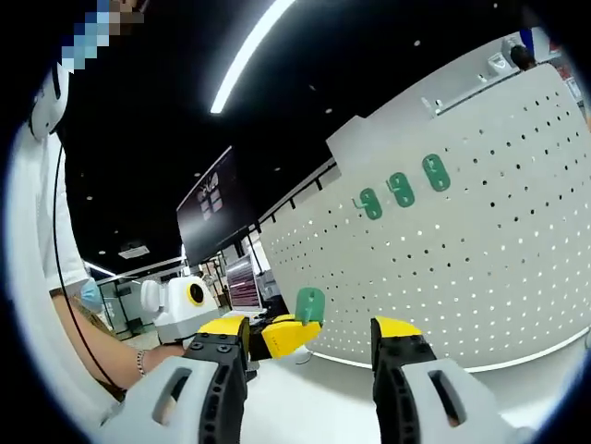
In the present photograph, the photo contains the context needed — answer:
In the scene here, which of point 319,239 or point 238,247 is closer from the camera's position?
point 319,239

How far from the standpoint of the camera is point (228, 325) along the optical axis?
0.093m

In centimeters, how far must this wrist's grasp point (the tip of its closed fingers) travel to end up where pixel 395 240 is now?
16.6

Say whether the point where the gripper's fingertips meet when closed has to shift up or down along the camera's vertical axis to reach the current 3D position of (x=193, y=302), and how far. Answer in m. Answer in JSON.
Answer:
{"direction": "down", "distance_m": 0.024}

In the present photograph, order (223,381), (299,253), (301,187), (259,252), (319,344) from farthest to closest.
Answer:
(259,252), (301,187), (319,344), (299,253), (223,381)

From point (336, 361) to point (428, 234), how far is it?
1.261ft

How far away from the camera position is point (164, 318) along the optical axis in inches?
5.66

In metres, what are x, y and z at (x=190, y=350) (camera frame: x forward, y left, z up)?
(0.064, 0.053, -0.056)

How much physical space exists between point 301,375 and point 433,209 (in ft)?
1.514

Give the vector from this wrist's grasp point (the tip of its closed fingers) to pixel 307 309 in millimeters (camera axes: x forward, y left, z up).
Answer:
(31, 11, -15)

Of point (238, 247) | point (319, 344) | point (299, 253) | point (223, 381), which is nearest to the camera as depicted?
point (223, 381)

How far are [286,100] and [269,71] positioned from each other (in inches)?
21.04

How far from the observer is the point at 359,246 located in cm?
29.3

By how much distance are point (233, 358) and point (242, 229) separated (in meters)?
0.652

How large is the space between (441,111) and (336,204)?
2.081 m

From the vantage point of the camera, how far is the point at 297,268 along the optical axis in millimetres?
425

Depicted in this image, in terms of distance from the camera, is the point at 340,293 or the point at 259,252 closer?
the point at 340,293

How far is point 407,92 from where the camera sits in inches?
78.63

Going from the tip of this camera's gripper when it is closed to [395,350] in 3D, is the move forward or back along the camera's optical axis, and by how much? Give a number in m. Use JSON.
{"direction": "back", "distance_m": 0.063}

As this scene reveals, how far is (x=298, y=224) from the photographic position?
389 millimetres

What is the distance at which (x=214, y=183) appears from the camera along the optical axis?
75.6cm

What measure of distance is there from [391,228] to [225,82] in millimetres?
1807

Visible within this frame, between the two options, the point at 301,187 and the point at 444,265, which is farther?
the point at 301,187

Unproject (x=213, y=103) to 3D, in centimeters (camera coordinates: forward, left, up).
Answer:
(144.0, 88.7, 118.8)

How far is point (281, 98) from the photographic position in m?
2.130

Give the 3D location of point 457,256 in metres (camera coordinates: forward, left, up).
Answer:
(0.184, -0.184, -0.036)

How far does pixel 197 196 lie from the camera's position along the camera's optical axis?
843 mm
